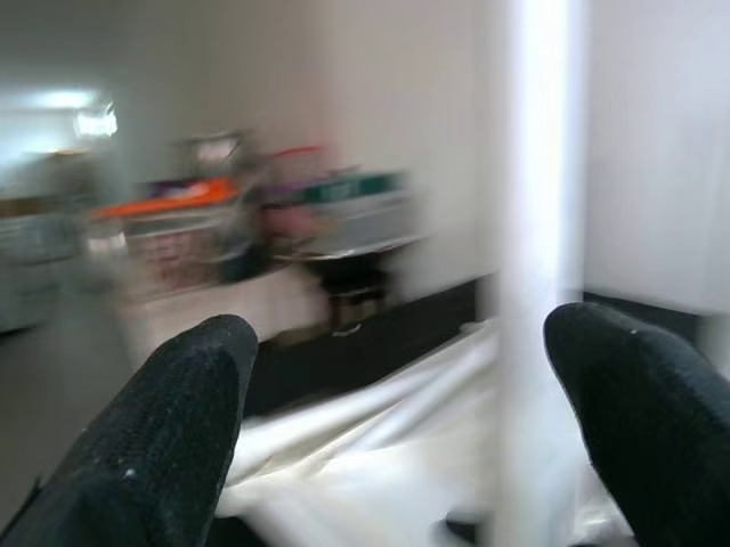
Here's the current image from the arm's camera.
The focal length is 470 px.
Q1. Give me the range from the camera to the spot at (x=173, y=344). Use centimeters. No need to be exact.
A1. roughly 8 cm

Q2. Is the spot at (x=675, y=101) more remote from the camera than the spot at (x=608, y=479)? Return a boolean.
A2. true

Q3. In the actual world, the spot at (x=673, y=233) is how far from the spot at (x=176, y=403), in centimeters? No need to be exact.
A3. roughly 97 cm

Q4. The spot at (x=610, y=470): more than 3 cm from the lens or not? Return a boolean.
A4. true

